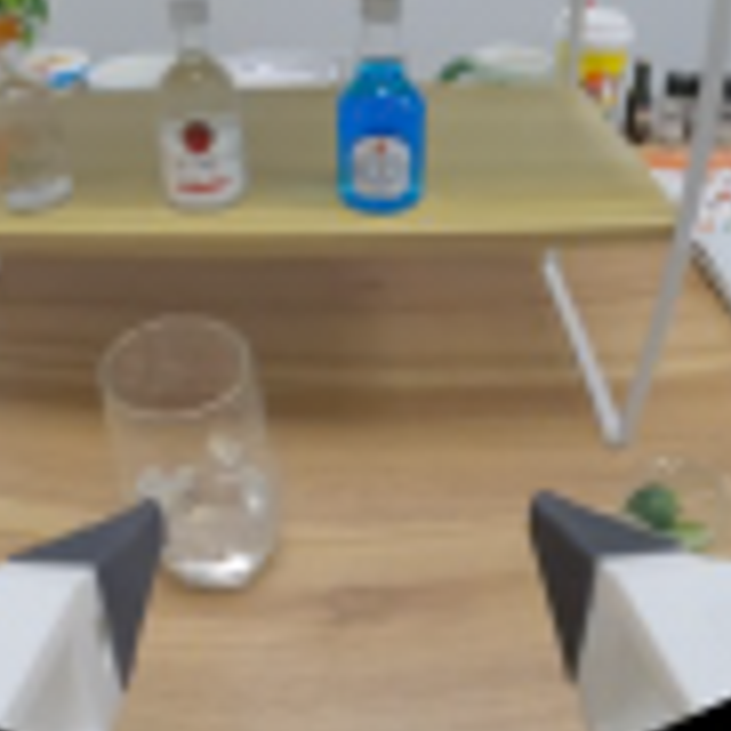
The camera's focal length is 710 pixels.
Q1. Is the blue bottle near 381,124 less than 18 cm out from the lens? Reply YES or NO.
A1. NO

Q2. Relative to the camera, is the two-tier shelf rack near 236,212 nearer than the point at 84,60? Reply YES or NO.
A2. YES

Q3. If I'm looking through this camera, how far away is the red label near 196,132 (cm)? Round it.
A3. Measured from the camera, the red label near 196,132 is 29 cm away.

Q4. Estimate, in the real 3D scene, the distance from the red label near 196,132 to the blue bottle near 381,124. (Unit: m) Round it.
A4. The red label near 196,132 and the blue bottle near 381,124 are 0.08 m apart.

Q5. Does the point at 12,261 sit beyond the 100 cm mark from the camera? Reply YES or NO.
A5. NO

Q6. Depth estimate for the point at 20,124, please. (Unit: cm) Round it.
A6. The distance from the camera to the point at 20,124 is 28 cm.

